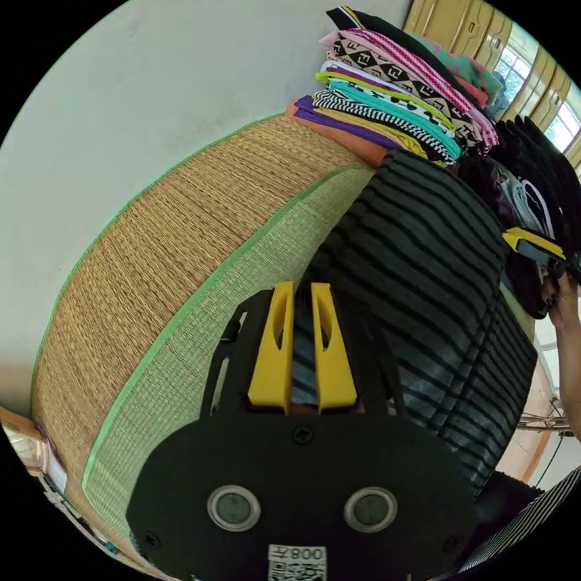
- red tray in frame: N
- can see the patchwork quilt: N
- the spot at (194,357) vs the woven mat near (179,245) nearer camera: the spot at (194,357)
